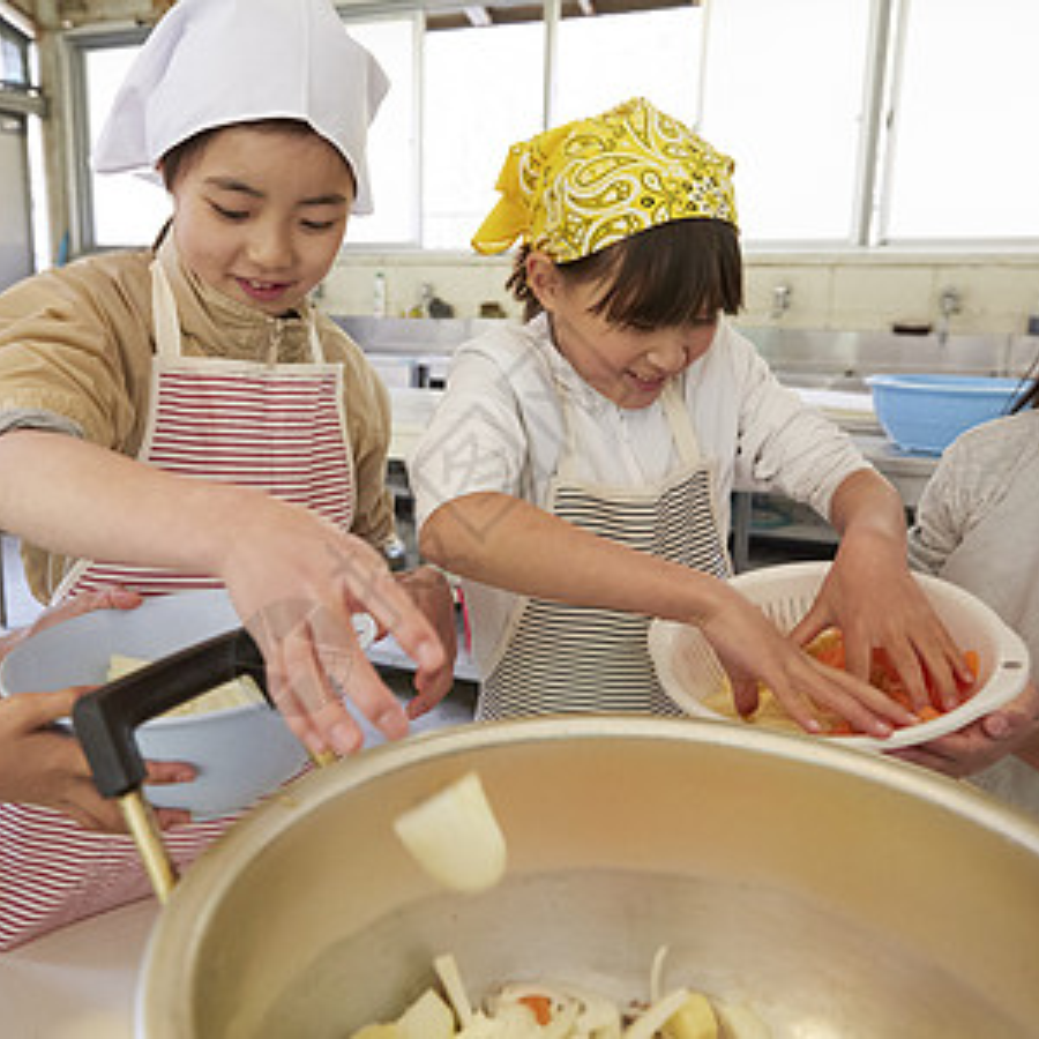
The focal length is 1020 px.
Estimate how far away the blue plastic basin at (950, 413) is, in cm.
215.4
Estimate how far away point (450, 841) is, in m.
0.521
